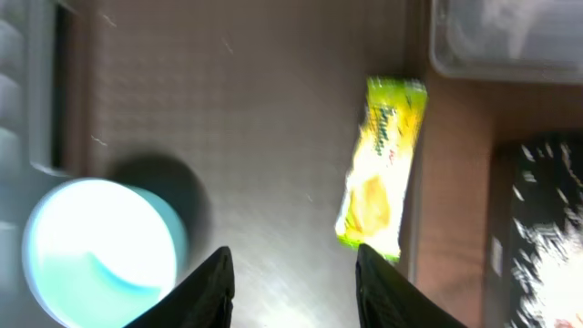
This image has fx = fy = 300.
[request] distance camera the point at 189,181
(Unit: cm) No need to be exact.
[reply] 26 cm
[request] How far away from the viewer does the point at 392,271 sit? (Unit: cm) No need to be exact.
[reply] 7 cm
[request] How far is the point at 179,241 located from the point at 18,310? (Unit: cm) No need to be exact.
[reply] 13 cm
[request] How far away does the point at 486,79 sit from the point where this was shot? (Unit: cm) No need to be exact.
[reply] 23 cm
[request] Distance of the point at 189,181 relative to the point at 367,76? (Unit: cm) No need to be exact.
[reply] 18 cm
